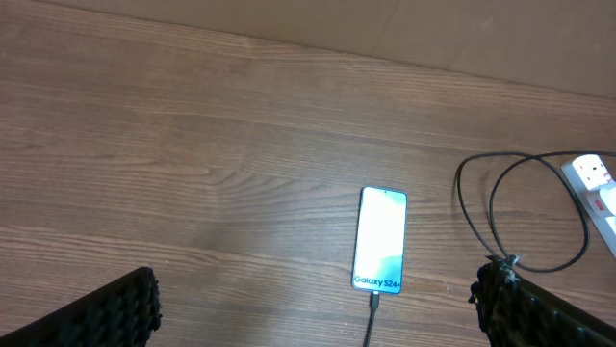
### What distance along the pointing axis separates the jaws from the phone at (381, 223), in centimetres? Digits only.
34

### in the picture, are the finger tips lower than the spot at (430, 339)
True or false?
False.

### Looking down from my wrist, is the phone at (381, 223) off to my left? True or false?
False.

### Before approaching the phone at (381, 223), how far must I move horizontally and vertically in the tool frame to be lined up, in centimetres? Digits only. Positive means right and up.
(11, -21)

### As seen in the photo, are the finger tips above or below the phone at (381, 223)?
Below.

